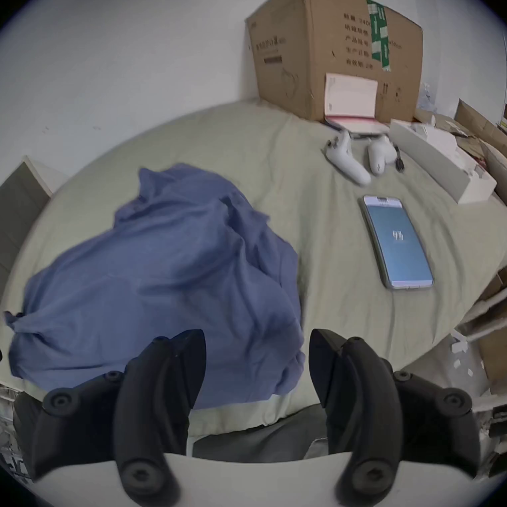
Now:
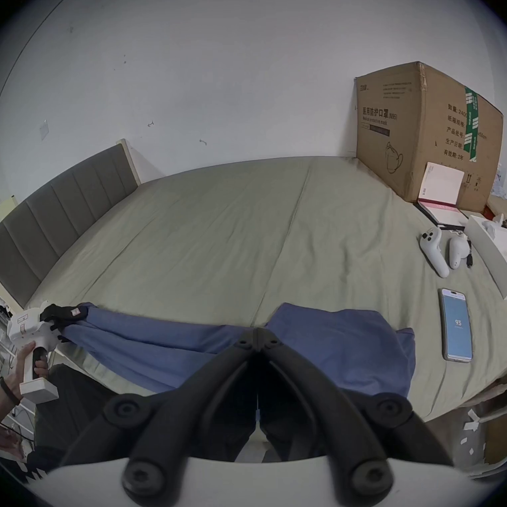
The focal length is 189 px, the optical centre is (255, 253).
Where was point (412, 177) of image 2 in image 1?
[311, 94]
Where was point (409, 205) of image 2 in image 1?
[313, 124]
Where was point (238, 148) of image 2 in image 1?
[133, 122]
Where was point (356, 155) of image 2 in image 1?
[258, 95]
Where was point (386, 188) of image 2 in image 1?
[286, 114]
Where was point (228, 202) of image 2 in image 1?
[116, 178]
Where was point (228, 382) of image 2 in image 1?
on the gripper
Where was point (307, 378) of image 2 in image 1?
on the gripper
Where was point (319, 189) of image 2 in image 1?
[207, 133]
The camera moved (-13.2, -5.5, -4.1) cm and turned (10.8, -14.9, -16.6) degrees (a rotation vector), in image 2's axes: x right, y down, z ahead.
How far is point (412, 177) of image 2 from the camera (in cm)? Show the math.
In image 1: (311, 94)
Lens distortion: too large to triangulate
Depth ≈ 45.9 cm
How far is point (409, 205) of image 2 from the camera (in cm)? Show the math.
In image 1: (313, 124)
Lens distortion: too large to triangulate
Depth ≈ 48.3 cm
